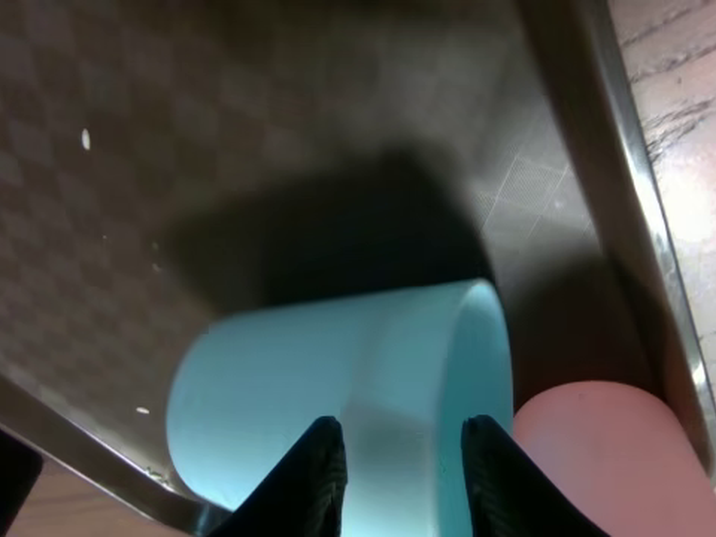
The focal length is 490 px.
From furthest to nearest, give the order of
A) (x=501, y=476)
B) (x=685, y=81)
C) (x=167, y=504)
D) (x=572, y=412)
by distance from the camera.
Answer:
(x=167, y=504), (x=572, y=412), (x=685, y=81), (x=501, y=476)

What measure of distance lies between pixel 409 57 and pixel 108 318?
0.509 ft

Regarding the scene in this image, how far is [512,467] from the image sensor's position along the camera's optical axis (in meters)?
0.068

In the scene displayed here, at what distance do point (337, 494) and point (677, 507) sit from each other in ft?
0.300

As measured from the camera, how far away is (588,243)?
0.123 meters

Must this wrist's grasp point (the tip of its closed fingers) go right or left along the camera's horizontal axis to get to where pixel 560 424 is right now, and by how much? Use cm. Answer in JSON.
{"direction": "right", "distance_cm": 5.5}

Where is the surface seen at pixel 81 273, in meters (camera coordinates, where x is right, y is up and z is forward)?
(-0.098, -0.002, 0.182)

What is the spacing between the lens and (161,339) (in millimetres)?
197

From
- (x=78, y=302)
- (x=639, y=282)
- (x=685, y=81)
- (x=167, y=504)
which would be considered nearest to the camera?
(x=685, y=81)

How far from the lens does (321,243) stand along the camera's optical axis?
0.146 metres

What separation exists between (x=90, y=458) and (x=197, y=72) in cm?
23.9

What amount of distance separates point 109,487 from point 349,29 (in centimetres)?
28.1

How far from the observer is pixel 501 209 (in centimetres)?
12.3

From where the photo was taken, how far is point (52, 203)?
163 millimetres

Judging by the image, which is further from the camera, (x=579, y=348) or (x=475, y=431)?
(x=579, y=348)

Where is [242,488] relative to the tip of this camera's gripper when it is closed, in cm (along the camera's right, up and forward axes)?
(-3.7, -2.2, 3.1)

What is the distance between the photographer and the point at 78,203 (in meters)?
0.160

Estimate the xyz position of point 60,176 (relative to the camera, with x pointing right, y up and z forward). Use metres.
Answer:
(-0.089, 0.028, 0.154)

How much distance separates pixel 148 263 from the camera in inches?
6.69

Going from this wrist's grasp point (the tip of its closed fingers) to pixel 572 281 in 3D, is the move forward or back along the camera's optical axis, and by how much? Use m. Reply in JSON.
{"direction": "forward", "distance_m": 0.036}

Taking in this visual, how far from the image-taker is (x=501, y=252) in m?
0.131

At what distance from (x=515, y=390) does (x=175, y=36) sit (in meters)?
0.146

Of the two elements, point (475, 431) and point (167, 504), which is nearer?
point (475, 431)

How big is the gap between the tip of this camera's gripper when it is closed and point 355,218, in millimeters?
64

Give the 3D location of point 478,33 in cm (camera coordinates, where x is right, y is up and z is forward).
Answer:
(2.5, 4.9, 9.8)

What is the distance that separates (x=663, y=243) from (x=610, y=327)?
0.111 ft

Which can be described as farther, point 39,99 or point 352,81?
point 39,99
